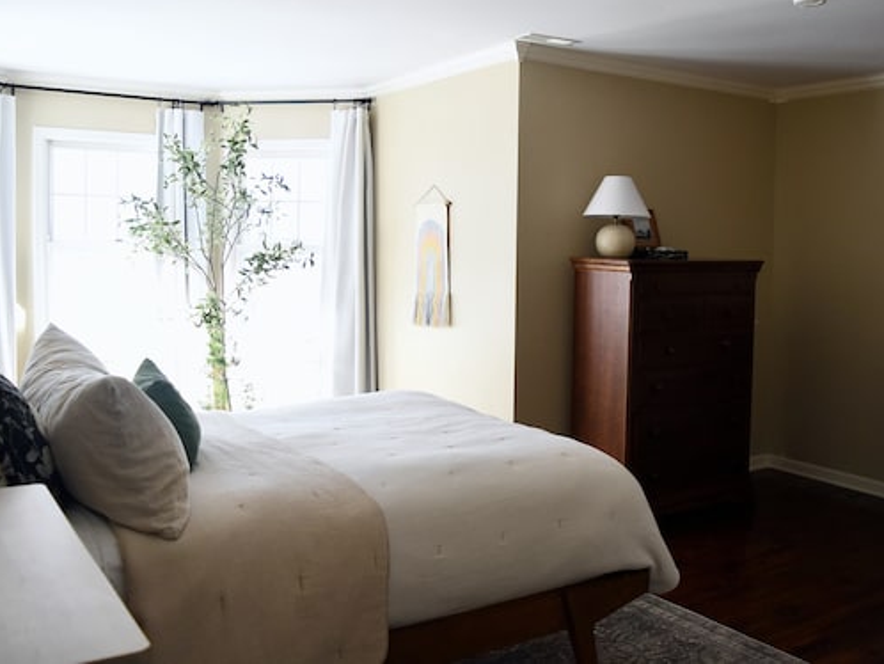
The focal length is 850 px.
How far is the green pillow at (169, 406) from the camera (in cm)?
249.8
